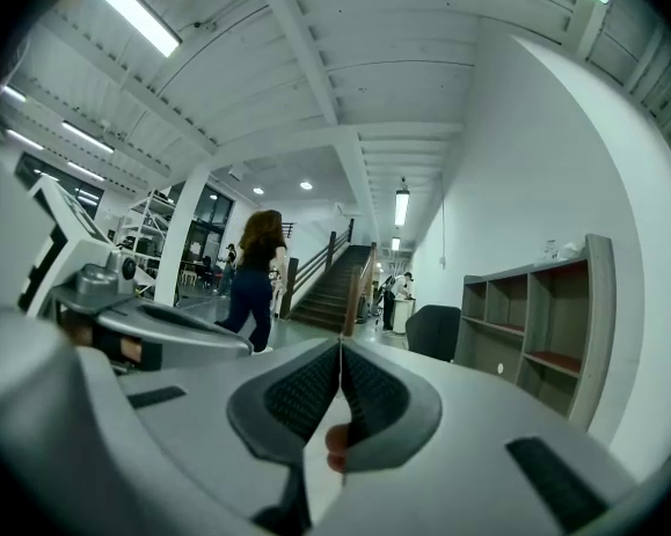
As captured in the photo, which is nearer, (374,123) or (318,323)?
(374,123)

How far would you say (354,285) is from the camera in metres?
3.10

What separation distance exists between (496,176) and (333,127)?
4.821 feet

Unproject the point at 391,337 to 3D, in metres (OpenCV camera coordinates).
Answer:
(1.068, 1.368, 3.202)

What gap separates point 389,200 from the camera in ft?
9.92

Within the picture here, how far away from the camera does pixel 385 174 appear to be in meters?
2.33

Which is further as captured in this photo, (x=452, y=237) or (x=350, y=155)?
(x=350, y=155)

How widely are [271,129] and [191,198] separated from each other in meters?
1.68

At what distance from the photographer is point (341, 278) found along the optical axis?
14.347 feet

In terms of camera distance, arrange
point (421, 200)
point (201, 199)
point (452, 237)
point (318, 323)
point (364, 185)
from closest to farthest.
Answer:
1. point (452, 237)
2. point (364, 185)
3. point (421, 200)
4. point (318, 323)
5. point (201, 199)

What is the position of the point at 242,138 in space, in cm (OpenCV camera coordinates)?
(-127.5, -171.9, 185.1)

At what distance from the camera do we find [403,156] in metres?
1.89

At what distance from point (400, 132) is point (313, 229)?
3.15m

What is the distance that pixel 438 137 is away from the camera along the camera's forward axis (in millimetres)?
1444

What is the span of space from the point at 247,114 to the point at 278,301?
3.19 metres

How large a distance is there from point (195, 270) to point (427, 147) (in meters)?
6.49

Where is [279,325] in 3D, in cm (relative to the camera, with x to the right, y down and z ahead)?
(-97.0, 101.4, 293.4)

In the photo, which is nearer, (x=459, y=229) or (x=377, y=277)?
(x=459, y=229)

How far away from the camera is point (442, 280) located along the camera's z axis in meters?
1.90

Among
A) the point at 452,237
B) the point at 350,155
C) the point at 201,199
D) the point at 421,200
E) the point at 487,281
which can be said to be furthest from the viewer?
the point at 201,199

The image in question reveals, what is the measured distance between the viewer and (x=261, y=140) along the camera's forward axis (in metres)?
1.71

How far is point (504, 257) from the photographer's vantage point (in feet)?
2.26

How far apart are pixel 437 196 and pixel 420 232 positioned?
4.955 feet
